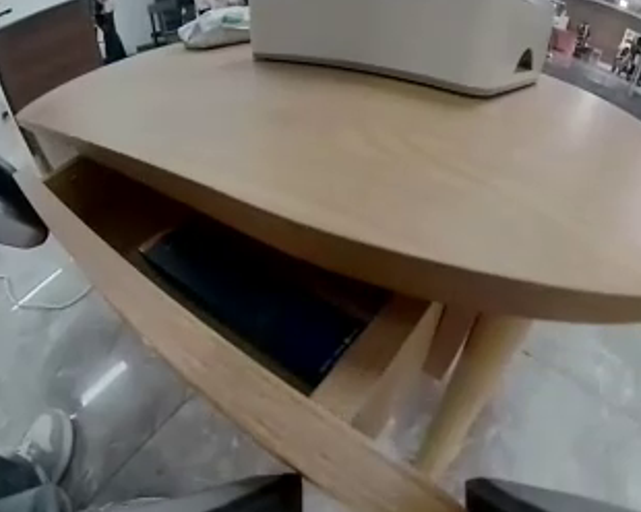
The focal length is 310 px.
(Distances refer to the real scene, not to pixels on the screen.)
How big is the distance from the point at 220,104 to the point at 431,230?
0.565 feet

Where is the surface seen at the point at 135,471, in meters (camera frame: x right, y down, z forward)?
(-0.322, 0.332, 0.411)

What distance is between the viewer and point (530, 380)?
473 millimetres

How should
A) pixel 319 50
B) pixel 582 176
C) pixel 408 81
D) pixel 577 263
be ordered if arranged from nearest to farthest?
pixel 577 263
pixel 582 176
pixel 408 81
pixel 319 50

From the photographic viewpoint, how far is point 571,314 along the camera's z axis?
0.238ft

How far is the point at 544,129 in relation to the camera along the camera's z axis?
16.5 centimetres

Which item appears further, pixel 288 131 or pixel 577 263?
pixel 288 131

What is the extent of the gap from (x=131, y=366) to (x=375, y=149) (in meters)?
0.646

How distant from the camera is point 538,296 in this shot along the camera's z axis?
0.072 metres

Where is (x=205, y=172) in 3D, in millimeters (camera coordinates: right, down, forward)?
(-45, -34, 125)

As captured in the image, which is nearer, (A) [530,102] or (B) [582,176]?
(B) [582,176]

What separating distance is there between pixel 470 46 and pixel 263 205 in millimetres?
189

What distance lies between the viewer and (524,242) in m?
0.082

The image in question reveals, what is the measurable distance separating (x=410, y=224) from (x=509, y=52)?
8.47 inches

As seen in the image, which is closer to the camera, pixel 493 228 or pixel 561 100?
pixel 493 228

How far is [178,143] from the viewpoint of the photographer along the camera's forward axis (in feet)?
0.504

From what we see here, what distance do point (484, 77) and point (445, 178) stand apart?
14.5cm

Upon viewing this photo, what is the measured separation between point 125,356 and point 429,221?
69.2 cm

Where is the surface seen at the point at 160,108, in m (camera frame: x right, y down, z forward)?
(-0.114, -0.107, 0.215)

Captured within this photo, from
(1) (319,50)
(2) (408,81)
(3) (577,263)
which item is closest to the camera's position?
(3) (577,263)

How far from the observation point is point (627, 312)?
68 mm

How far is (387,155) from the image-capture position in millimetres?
125

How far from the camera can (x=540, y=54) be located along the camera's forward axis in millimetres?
260
